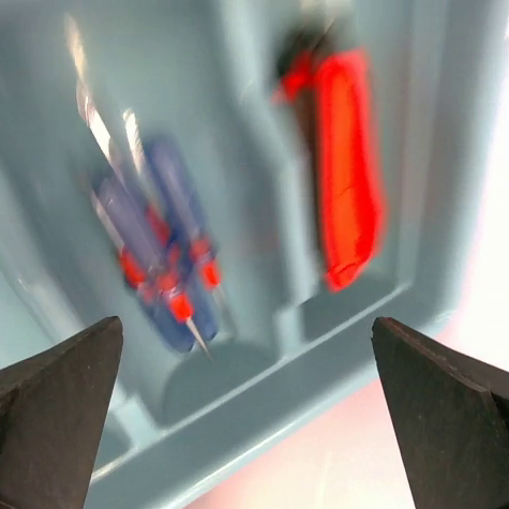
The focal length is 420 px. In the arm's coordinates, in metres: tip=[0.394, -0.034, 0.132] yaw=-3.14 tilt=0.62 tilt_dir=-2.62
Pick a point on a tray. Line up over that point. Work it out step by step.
Tray: at (331, 398)
Spot straight below the gripper: (140, 215)
Offset right in the picture ≈ 0.101 m
Offset up in the picture ≈ -0.150 m
Picture right, in the arm's axes = (cos(yaw), sin(yaw)) = (cos(-3.14), sin(-3.14)) = (-1.000, -0.002)
Picture up, in the arm's axes = (-sin(yaw), cos(yaw)) = (0.002, -1.000)
Move = offset right × picture right + offset up × picture up = 0.101 × (-1.000, -0.002) + (-0.150) × (0.002, -1.000) = (-0.101, 0.150) m
Goal = tip + move = (0.394, -0.034) + (-0.101, 0.150) = (0.293, 0.116) m
Length of the move = √((-0.101)² + 0.150²) = 0.181 m
Lined up to begin with (within 0.02 m)? 0.181 ≥ 0.02, so no
